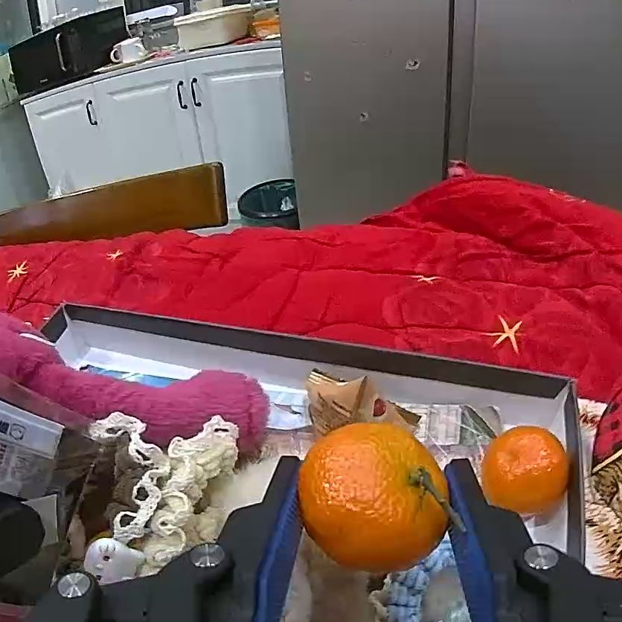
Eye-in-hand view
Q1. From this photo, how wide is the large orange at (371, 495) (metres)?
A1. It's about 0.035 metres across.

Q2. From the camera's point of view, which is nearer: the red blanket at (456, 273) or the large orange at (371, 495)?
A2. It's the large orange.

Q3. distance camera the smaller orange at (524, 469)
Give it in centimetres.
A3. Its depth is about 17.1 centimetres.

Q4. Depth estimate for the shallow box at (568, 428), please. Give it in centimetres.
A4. Depth: 18.9 centimetres.

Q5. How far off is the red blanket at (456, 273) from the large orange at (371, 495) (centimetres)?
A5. 24.4 centimetres

